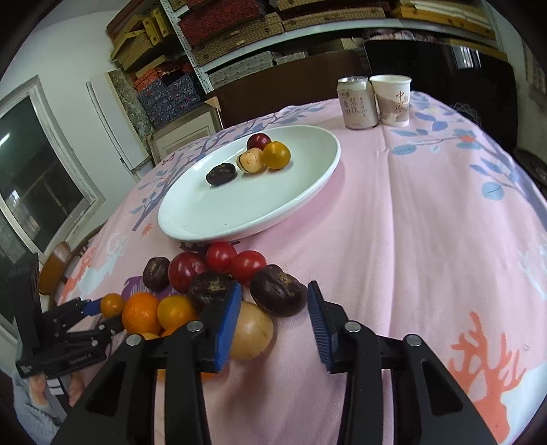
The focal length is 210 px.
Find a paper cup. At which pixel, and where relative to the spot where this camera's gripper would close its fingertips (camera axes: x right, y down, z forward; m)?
[392, 99], offset (0.184, -0.247, 0.114)

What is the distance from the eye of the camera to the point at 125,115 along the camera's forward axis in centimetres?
106.4

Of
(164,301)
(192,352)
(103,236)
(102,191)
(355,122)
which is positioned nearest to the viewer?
(192,352)

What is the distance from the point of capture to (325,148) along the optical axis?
9.85 inches

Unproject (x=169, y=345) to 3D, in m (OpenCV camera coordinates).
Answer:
(-0.039, 0.042, 0.063)

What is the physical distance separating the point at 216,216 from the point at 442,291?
0.241 m

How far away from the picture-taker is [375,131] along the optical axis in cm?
28.7

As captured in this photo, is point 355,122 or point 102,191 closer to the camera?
point 355,122

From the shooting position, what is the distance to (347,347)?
0.229 feet

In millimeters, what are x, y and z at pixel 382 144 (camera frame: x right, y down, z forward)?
(153, -126, 251)

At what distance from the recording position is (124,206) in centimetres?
43.9

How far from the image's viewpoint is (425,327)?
0.320ft

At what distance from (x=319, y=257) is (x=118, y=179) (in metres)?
1.518

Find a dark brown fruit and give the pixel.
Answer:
(278,294)

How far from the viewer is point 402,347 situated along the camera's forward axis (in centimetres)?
6.5

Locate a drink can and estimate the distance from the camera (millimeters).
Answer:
[357,103], 275 millimeters

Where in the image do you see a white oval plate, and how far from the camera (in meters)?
(191, 219), 0.263 meters

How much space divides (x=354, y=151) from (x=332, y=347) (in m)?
0.267

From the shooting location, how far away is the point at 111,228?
14.95 inches

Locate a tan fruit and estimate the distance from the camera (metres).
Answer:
(251, 330), 0.114 metres

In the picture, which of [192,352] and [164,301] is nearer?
[192,352]

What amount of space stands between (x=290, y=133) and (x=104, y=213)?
134.2 centimetres
